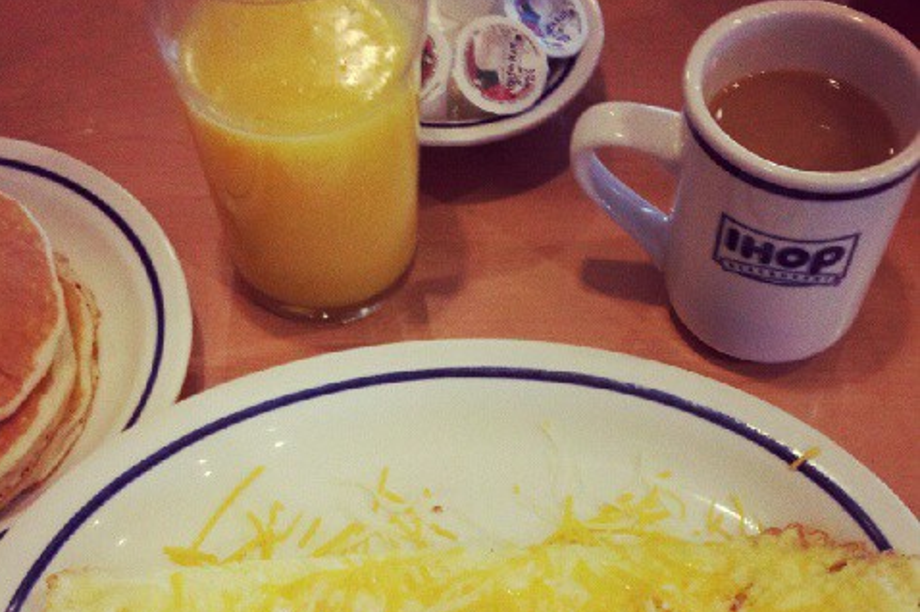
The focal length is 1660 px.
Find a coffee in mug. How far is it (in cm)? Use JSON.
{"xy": [805, 120], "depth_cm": 53.7}
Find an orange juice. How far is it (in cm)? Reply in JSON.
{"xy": [306, 137], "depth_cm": 52.6}
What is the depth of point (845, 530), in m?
0.492
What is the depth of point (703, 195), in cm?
52.6
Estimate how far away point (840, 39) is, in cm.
53.2
